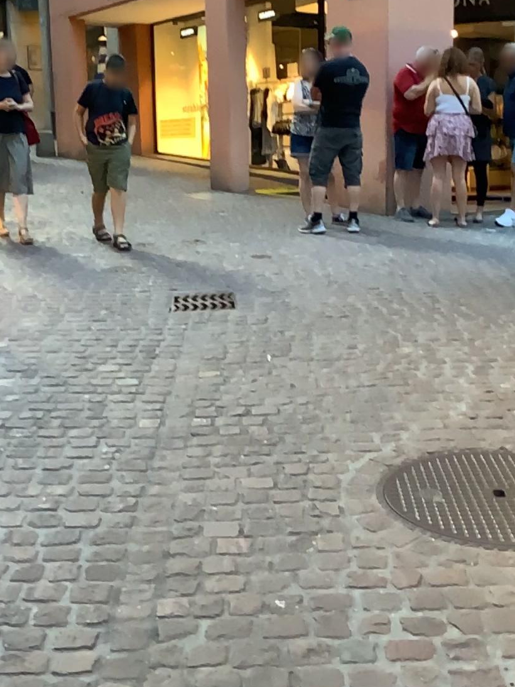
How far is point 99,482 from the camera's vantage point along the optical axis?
3151 millimetres

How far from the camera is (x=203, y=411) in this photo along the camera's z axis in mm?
3775

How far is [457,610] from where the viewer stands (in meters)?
2.34

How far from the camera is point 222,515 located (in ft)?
9.56

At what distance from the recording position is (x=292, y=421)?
12.0 ft

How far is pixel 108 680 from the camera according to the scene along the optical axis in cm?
214

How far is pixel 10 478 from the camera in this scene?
3187 mm

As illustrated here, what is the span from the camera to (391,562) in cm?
259

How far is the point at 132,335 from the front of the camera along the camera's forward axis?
482 cm
